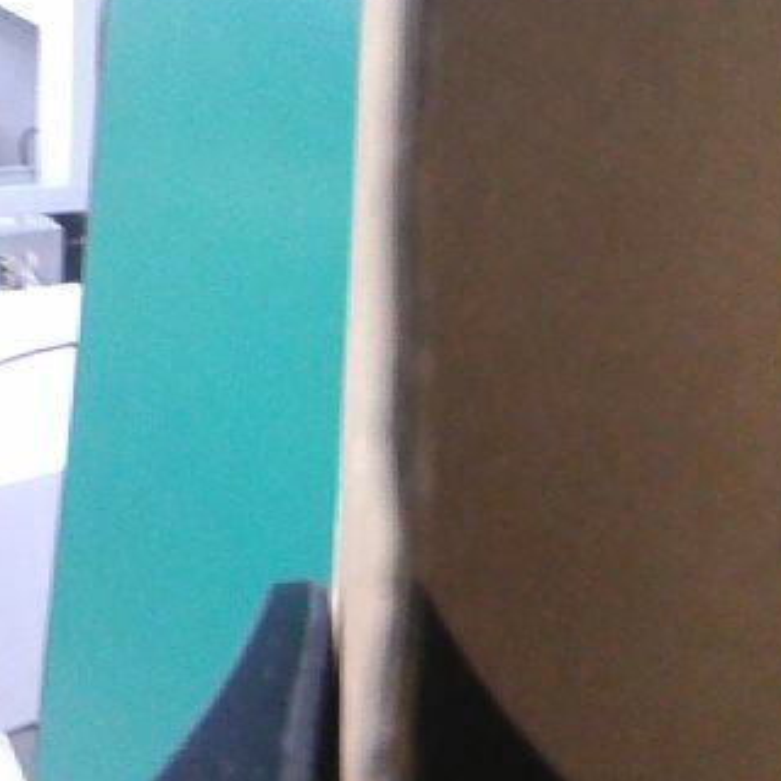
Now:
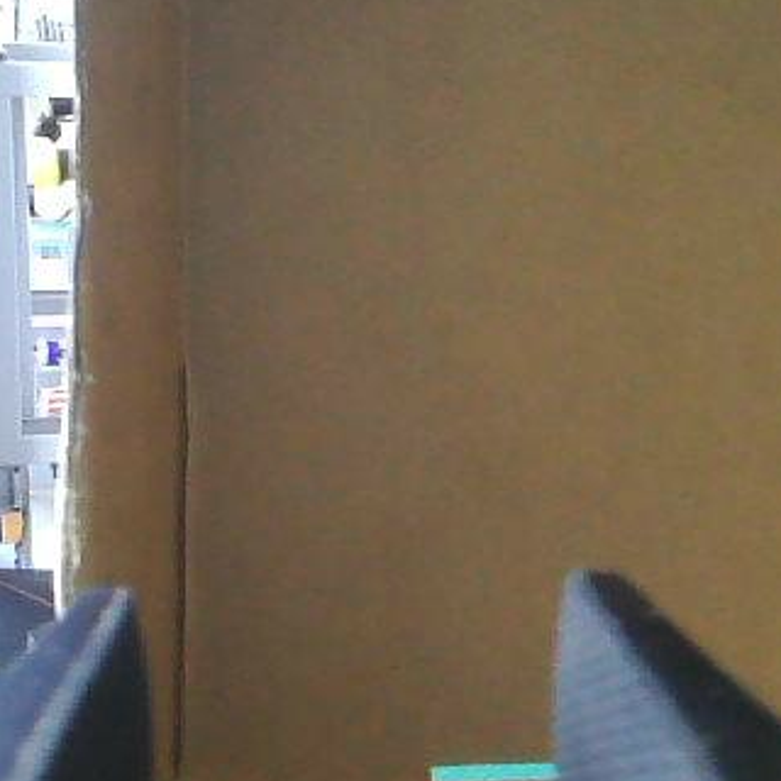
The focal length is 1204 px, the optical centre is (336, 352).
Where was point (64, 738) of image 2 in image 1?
on the gripper
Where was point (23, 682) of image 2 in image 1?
on the gripper
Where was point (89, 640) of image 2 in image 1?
on the gripper
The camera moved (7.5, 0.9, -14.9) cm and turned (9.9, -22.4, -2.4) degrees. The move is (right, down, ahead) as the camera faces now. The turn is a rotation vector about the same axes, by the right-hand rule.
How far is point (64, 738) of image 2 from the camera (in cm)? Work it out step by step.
In image 1: it moves with the camera, so can't triangulate
Depth ≈ 9.0 cm
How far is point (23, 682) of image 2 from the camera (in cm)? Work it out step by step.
In image 1: it moves with the camera, so can't triangulate
Depth ≈ 9.6 cm
